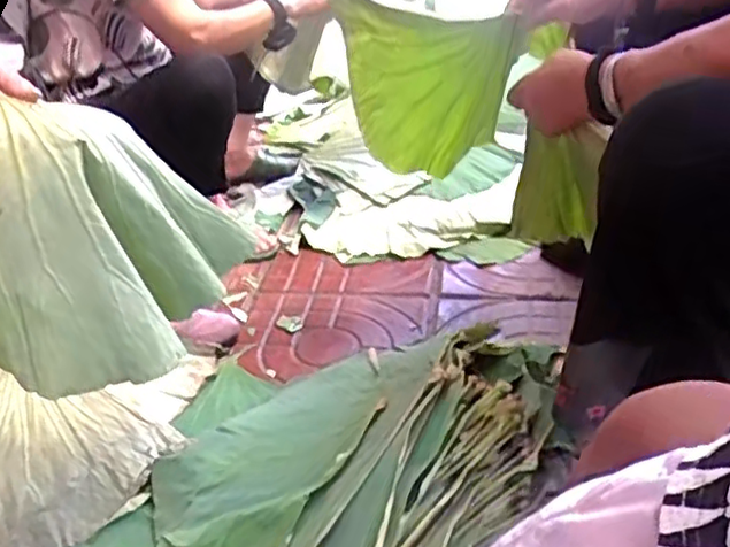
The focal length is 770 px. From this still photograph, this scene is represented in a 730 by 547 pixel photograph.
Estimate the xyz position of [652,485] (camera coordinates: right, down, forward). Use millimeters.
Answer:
(94, 69, 252)

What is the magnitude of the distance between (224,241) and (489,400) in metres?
0.338

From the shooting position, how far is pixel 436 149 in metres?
1.129

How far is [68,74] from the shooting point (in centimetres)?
136.4

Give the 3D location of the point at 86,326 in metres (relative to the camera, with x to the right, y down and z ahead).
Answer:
(-0.258, 0.050, 0.706)

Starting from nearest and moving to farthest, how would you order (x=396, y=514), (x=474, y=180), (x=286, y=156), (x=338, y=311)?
(x=396, y=514)
(x=338, y=311)
(x=474, y=180)
(x=286, y=156)

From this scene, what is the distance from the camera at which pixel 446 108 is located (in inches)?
41.40

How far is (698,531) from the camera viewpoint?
0.735 ft

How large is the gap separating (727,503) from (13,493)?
2.838 ft

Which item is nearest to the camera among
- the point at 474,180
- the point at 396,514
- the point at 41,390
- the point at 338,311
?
the point at 396,514

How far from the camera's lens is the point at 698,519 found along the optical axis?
225mm

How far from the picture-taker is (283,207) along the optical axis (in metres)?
1.592

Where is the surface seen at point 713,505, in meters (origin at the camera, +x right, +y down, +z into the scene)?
(0.100, 0.066, 0.223)

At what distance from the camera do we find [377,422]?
0.768 meters

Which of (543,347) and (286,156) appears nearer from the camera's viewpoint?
(543,347)

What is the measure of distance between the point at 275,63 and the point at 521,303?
2.318ft

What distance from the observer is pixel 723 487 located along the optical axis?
22.2 cm

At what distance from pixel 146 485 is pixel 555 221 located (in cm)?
63.6

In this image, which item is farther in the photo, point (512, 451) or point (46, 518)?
point (46, 518)

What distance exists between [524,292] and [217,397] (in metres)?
0.528

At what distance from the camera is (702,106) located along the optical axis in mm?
662

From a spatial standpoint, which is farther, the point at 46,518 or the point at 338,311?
the point at 338,311

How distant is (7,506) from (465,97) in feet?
2.509
